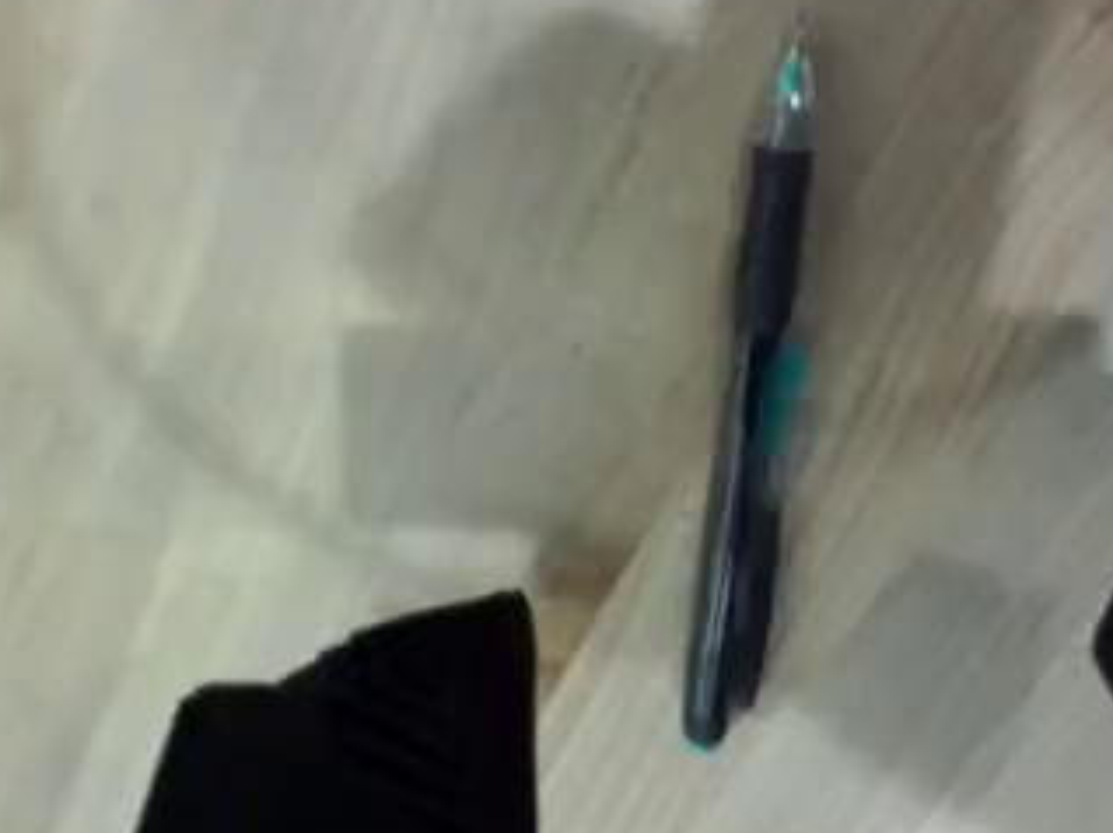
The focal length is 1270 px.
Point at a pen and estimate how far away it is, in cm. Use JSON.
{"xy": [736, 575], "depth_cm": 26.7}
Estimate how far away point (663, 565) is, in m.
0.27
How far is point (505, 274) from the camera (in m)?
0.25
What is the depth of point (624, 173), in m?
0.24
